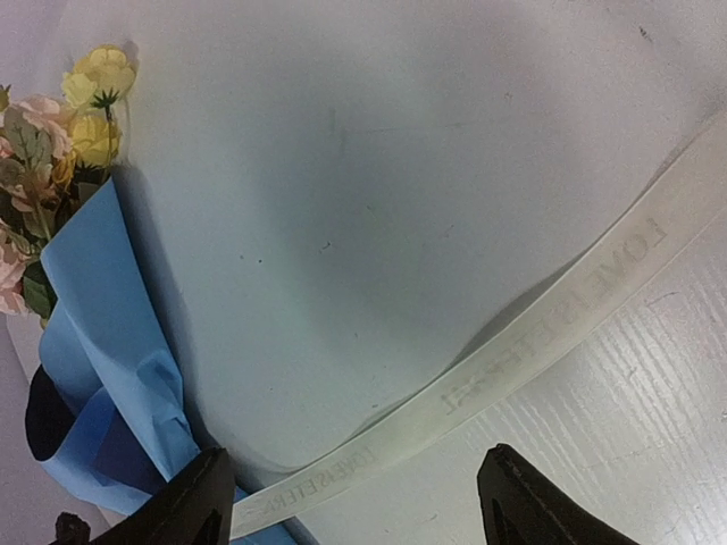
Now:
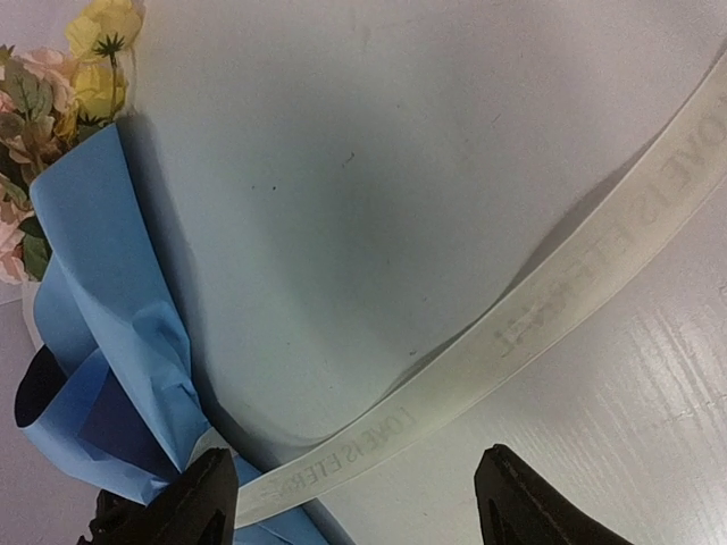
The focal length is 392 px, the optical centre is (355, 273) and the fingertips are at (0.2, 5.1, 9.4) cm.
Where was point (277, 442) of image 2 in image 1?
[260, 468]
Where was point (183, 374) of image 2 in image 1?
[177, 408]
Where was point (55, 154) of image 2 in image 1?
[53, 200]
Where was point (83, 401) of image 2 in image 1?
[94, 435]
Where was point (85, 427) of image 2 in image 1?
[97, 458]
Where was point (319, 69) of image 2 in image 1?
[302, 163]
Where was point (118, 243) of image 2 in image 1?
[120, 297]
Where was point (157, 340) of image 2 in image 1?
[155, 381]
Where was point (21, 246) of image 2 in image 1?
[21, 283]
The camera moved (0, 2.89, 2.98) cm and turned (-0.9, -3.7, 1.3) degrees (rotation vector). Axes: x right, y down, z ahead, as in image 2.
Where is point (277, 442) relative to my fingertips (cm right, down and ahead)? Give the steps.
Same point in image 1: (260, 468)
Lens distortion: too large to triangulate
Depth by eye ~ 21.0 cm
Right of the camera ~ -4.5 cm
Down from the camera ~ 9.8 cm
Offset = (right, down, depth) - fingertips = (-4.5, 9.8, 21.0) - (0.2, 5.1, 9.4) = (-4.7, 4.7, 11.6) cm
If I closed now, would that point be between the fingertips? no
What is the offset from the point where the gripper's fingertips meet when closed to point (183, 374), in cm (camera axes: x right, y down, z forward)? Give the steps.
Same point in image 1: (177, 408)
Lens distortion: too large to triangulate
Depth by eye ~ 20.2 cm
Right of the camera ~ -9.7 cm
Down from the camera ~ 5.7 cm
Offset = (right, down, depth) - fingertips = (-9.7, 5.7, 20.2) - (0.2, 5.1, 9.4) = (-9.9, 0.6, 10.8) cm
If I closed now, would that point be between the fingertips? no
